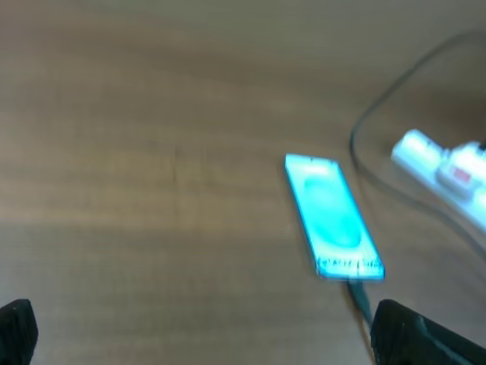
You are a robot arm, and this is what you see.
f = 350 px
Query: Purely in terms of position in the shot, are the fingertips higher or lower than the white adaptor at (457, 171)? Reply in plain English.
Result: In the shot, the fingertips appear lower than the white adaptor at (457, 171).
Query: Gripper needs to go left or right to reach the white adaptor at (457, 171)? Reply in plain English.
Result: It's right for the white adaptor at (457, 171).
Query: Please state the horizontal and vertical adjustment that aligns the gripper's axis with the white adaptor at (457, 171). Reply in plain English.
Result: Move the gripper 0.293 metres right and 0.082 metres down.
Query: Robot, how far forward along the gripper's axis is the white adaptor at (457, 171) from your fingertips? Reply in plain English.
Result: About 0.306 metres.
